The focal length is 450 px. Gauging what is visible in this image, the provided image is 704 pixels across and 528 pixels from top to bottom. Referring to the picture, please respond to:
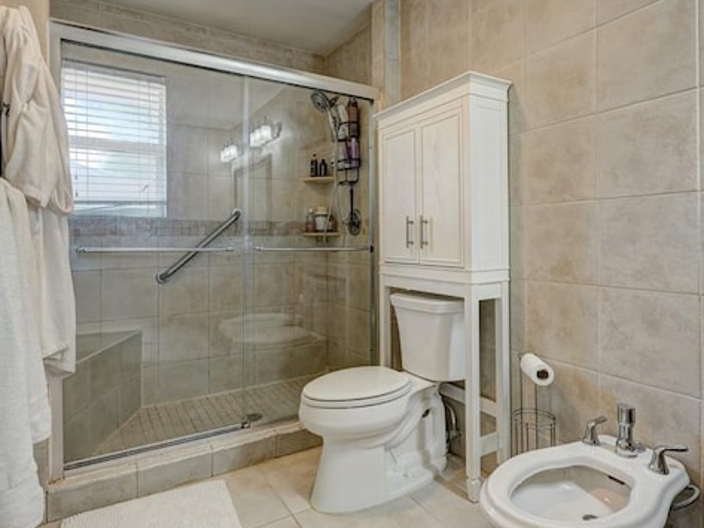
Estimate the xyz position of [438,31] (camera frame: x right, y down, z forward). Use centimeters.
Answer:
(43, -115, 222)

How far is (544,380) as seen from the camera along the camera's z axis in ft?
5.43

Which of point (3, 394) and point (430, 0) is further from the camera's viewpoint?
point (430, 0)

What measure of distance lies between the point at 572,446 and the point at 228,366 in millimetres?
1835

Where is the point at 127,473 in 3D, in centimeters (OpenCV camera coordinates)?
(-93, 87, 192)

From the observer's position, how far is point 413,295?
2150 mm

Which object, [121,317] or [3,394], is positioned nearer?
[3,394]

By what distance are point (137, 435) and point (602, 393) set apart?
6.76ft

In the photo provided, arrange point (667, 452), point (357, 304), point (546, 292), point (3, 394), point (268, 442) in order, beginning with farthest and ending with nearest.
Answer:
point (357, 304), point (268, 442), point (546, 292), point (667, 452), point (3, 394)

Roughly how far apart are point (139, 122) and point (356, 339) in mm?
1689

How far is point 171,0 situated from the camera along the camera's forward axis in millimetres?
2543

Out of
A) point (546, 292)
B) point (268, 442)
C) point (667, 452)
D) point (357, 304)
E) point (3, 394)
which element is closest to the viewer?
point (3, 394)

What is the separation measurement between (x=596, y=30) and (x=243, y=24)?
2111 mm

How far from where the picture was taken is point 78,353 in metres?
2.14

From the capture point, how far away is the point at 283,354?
8.88 ft

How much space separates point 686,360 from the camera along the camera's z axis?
129 centimetres

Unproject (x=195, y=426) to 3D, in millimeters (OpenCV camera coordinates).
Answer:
(-800, 833, 2356)

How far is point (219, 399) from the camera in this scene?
8.33 ft

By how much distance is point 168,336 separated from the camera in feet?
8.63

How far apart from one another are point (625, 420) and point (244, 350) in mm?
1922

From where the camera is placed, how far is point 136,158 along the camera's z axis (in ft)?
7.84

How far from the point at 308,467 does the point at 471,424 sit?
2.71ft

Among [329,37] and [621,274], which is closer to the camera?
[621,274]
